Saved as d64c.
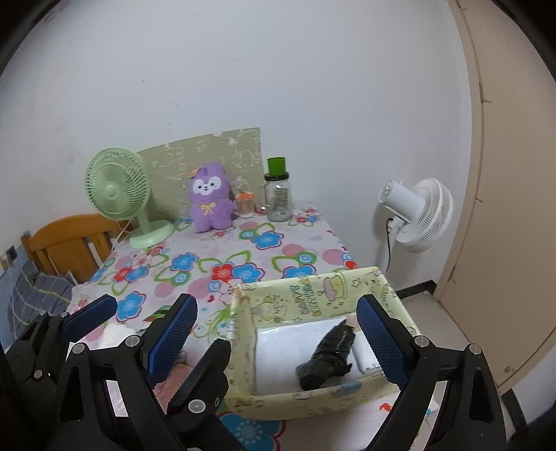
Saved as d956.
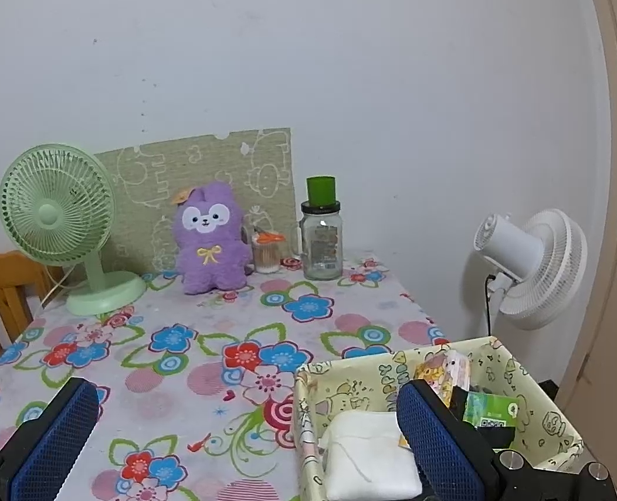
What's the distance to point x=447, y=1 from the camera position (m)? 0.678m
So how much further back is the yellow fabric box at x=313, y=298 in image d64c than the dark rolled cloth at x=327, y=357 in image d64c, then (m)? 0.063m
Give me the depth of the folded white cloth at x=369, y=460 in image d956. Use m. 0.235m
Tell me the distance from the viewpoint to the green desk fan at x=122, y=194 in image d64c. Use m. 0.454m
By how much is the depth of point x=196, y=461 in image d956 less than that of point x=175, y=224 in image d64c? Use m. 0.412m
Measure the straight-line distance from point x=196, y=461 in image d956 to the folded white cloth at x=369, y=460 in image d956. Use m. 0.171m
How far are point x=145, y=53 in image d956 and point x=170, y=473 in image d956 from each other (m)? 0.740m
